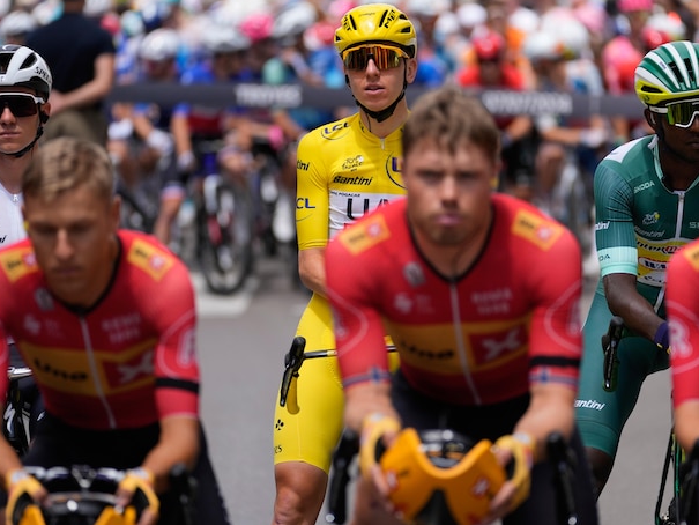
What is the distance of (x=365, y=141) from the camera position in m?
14.6

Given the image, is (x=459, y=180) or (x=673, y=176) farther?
(x=673, y=176)

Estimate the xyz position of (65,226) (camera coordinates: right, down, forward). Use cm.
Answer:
(-82, -10, 993)

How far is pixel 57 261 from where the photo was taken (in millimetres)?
9976

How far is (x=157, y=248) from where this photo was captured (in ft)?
34.9

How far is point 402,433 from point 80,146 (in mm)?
1412

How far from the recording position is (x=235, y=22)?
36.5 m

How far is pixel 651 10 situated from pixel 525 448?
31552mm

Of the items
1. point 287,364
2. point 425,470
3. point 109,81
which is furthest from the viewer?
point 109,81

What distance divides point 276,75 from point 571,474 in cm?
2408

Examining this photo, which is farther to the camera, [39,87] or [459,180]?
[39,87]

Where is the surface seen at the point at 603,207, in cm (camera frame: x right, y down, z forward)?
(105, -23, 1422)

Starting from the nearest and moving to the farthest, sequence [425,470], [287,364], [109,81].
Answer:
[425,470] < [287,364] < [109,81]

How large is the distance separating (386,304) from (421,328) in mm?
145

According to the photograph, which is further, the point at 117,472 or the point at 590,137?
the point at 590,137

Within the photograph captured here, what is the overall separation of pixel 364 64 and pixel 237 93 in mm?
18972

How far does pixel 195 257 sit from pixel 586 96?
4.51 meters

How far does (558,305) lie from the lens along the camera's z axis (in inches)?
404

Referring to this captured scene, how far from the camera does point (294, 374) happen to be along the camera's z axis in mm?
13052

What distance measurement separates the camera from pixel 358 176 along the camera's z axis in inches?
572

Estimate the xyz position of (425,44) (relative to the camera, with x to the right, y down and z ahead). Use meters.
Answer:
(0.83, -2.37, 37.46)

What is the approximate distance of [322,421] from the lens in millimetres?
13777

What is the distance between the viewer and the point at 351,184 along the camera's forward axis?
14.5 metres
